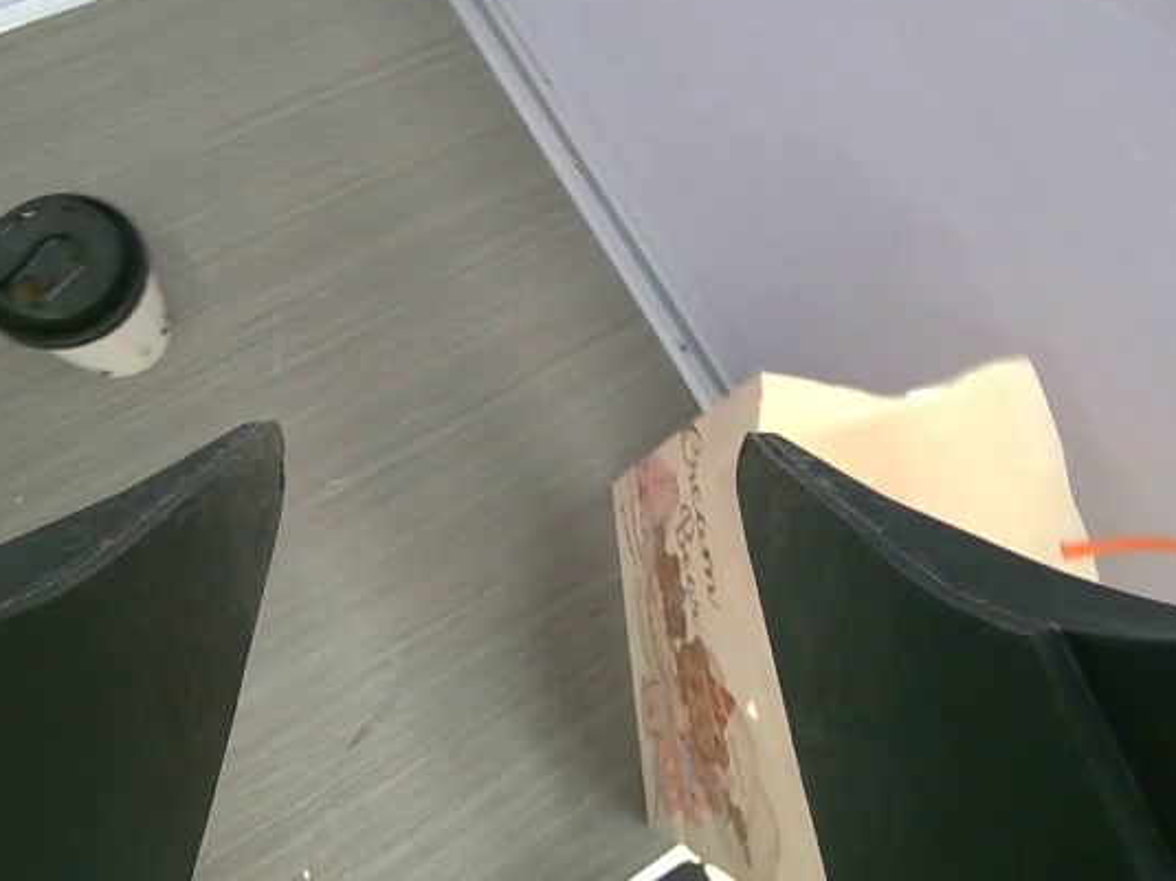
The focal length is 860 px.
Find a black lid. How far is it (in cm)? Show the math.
Pixel: (62, 260)
Endpoints: (2, 329), (120, 211)
Size in the image = √((120 − 2)² + (329 − 211)²) = 167 px
Physical size ≈ 8.6 cm
Distance = focal length × physical size / size in the image = 860 × 8.6 / 167 = 44.3 cm
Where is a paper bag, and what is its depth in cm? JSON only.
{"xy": [966, 451], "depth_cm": 33.3}
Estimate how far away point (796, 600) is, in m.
0.12
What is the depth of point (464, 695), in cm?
52.3
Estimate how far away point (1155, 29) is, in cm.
27.8
